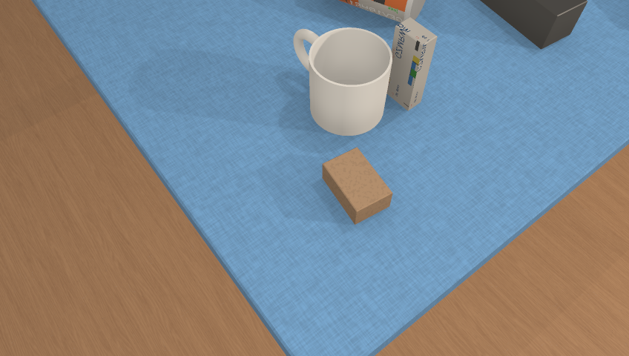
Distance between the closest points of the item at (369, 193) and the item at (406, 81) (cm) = 8cm
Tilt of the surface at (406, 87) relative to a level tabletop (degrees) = 90°
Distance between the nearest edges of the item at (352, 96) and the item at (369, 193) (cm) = 3cm
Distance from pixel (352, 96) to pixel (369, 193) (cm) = 9cm
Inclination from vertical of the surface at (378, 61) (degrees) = 0°
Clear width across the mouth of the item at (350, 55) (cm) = 7cm
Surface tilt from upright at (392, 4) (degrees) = 5°
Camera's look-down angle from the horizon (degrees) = 57°
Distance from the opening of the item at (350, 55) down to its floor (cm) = 7cm
